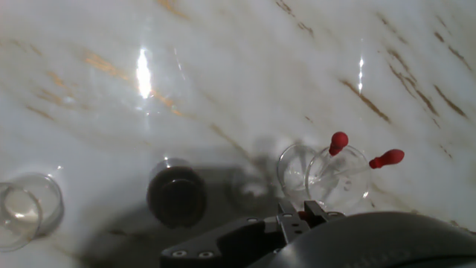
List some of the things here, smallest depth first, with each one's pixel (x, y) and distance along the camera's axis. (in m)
cup of dark liquid: [176, 195]; 0.283 m
dropper with red bulb: [339, 140]; 0.292 m
dropper with red bulb: [394, 156]; 0.308 m
clear glass beaker: [30, 203]; 0.343 m
clear glass beaker: [304, 172]; 0.418 m

